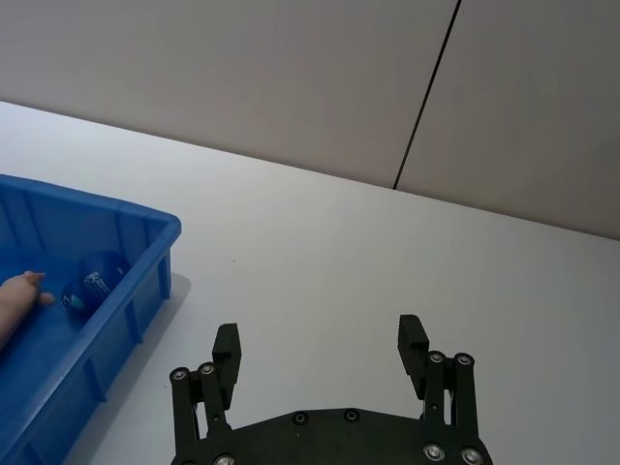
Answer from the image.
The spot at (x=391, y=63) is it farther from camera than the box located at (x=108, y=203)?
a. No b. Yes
b
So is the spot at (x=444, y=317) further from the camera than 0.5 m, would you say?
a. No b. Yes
a
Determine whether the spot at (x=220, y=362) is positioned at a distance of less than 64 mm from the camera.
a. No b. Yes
a
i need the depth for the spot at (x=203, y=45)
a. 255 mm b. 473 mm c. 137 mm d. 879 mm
b
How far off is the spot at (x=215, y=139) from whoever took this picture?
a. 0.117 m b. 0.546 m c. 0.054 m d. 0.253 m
b
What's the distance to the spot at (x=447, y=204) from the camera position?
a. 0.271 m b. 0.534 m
b
